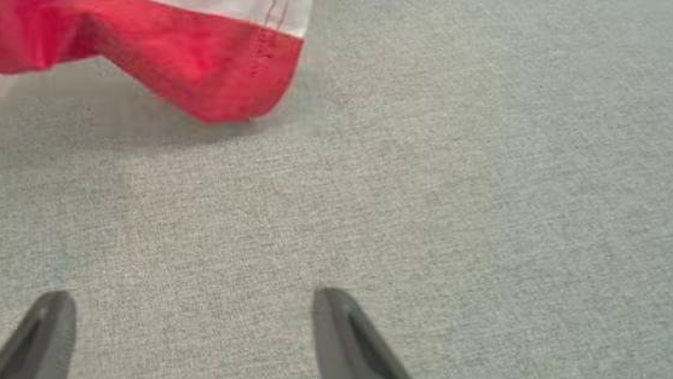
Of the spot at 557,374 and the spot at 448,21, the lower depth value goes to the spot at 557,374.
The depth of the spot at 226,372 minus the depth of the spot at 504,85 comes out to -0.13 m.
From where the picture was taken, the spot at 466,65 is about 0.34 m away.
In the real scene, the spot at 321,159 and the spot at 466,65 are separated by 0.11 m, point to point.
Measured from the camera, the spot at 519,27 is 0.37 m away.
